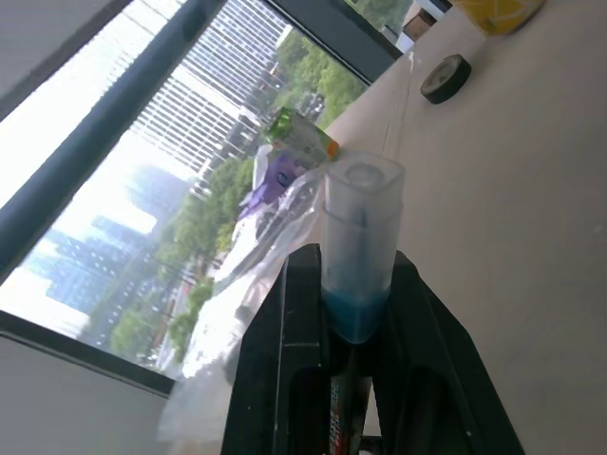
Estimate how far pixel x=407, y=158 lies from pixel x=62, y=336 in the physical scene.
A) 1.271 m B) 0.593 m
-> B
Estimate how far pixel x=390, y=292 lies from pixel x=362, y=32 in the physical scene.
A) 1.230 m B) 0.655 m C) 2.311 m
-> A
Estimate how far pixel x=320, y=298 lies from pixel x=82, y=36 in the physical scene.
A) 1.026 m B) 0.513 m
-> A
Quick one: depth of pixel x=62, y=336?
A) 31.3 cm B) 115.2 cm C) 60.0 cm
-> C
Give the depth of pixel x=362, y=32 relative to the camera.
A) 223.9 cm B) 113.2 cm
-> B
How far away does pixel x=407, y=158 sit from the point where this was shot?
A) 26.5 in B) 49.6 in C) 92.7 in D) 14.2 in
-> D
